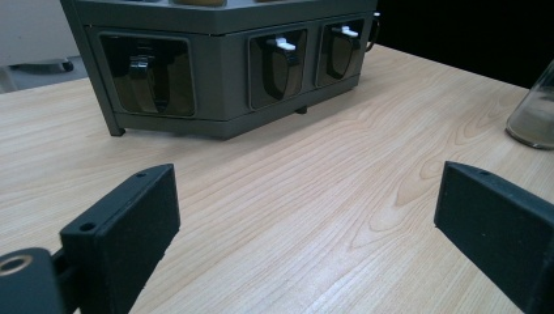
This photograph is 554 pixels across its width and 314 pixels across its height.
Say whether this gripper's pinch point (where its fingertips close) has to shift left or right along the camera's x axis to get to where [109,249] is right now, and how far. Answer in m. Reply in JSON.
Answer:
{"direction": "left", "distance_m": 0.051}

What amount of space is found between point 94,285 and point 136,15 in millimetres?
300

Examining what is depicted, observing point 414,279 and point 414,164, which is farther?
point 414,164

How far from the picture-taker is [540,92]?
1.280 ft

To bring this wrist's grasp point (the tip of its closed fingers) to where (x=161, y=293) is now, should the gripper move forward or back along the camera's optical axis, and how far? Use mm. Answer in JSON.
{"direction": "forward", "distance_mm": 102}

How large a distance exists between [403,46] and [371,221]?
2.761ft

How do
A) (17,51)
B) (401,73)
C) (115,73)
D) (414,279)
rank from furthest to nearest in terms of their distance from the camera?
(17,51) > (401,73) > (115,73) > (414,279)

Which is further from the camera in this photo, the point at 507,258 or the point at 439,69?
the point at 439,69

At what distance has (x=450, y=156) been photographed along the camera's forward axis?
0.389 m

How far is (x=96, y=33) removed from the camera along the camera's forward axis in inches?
11.86

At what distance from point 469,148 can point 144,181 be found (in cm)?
45.6

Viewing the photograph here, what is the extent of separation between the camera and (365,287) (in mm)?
232

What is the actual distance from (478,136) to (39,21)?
171.7cm

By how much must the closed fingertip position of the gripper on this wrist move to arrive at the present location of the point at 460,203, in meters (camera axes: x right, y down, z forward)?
(0.052, 0.008, -0.019)

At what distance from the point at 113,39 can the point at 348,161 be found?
0.307m

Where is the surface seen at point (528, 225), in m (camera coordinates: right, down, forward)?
(0.064, 0.017, 0.072)

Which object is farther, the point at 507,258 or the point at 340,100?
the point at 340,100

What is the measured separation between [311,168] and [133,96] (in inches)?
9.19

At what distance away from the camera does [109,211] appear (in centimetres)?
7.4

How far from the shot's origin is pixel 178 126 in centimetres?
37.0

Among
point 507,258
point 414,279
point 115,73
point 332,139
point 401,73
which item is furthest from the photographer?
point 401,73

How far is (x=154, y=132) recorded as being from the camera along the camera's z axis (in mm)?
389

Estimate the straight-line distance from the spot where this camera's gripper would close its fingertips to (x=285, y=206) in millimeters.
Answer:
191

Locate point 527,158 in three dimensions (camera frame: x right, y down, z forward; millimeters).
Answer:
(352, 2, 396)

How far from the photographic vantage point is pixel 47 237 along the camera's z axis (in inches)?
9.72

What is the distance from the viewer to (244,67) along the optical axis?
0.332m

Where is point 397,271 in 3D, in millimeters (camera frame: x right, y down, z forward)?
(105, 99, 246)
